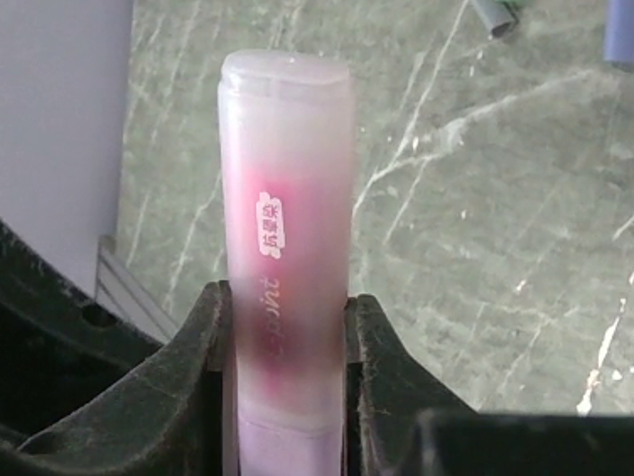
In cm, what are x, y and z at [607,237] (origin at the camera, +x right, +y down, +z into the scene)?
(12.3, 0.0, 30.5)

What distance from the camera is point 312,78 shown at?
0.117 metres

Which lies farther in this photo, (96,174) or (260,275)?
(96,174)

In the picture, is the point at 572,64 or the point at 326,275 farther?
the point at 572,64

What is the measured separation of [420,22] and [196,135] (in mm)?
256

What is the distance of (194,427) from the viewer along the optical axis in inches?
3.26

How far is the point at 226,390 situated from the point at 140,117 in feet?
1.958

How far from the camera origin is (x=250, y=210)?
12.7 cm

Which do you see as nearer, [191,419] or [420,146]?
[191,419]

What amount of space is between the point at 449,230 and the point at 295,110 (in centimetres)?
26.8

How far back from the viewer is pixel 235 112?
121 millimetres

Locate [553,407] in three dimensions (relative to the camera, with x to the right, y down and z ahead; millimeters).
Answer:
(110, 78, 337)

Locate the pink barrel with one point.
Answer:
(285, 206)

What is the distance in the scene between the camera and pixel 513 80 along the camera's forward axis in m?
0.334

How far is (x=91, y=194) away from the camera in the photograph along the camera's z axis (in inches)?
28.33

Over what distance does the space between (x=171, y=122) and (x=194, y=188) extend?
0.064 meters

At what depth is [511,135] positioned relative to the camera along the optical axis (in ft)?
1.111

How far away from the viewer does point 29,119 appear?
2.145 ft
